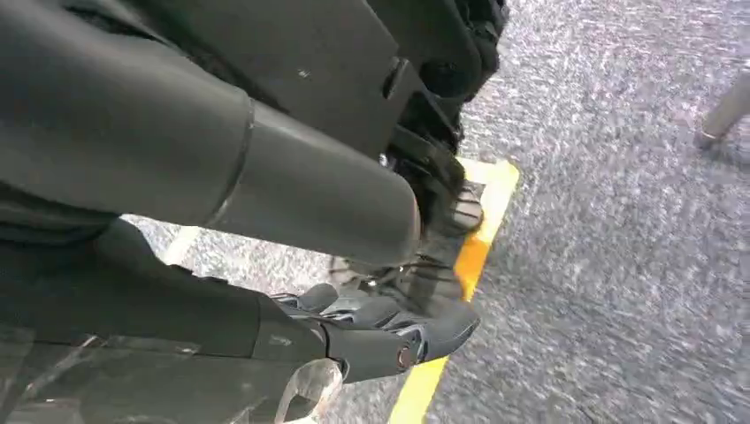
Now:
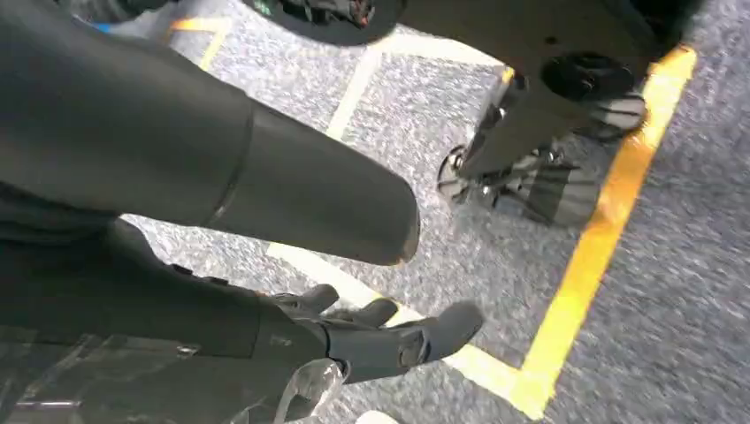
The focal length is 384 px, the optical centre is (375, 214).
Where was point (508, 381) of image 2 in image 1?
out of view
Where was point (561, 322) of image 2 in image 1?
[409, 405]
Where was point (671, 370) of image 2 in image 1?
out of view
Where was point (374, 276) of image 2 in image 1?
hidden
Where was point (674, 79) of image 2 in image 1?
[504, 189]
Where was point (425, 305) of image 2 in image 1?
hidden
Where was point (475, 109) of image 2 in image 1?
hidden
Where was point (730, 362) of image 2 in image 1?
out of view
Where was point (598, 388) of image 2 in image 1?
out of view
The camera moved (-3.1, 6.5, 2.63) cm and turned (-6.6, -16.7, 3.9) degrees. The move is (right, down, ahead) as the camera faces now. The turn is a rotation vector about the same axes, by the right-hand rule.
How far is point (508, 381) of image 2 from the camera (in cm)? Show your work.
In image 1: out of view, so can't triangulate
Estimated depth ≈ 61.9 cm
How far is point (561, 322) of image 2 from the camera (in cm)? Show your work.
In image 1: (409, 405)
Lens distortion: small
Without the rotation = (409, 405) rotated by (6.6, 16.7, -3.9) degrees = (536, 358)
Parallax in y = 358 - 322 = 36 px
Pixels from centre = 358 - 214 = 144 px
Depth = (focal length · move down - pixels from centre · move ahead) / parallax = (384 · 6.5 - 144 · 2.63) / 36 = (2496 - 378.72) / 36 = 2117.28 / 36 = 58.8 cm
